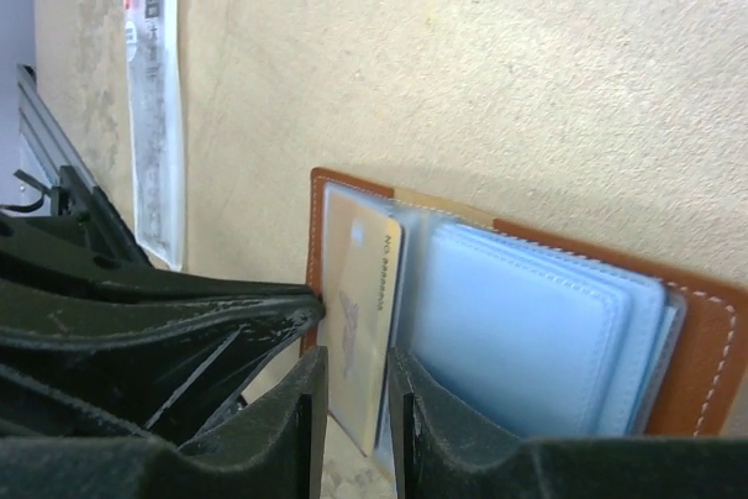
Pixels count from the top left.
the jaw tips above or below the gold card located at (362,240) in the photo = below
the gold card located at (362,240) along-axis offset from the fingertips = 4 cm
